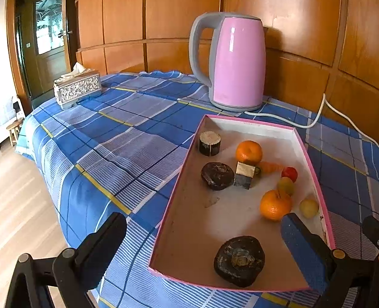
Query: If I drew a straight line from the dark fruit seen at (240, 260) to the pink tray seen at (171, 211), how long would it be, in cm?
Result: ~9.3 cm
Query: How far off is the pink tray seen at (171, 211) from whoever took this picture, in cm?
Result: ~20.2 cm
Query: What's the additional depth of the dark fruit seen at (240, 260) compared with point (291, 246), in cm?
Result: ~6.0 cm
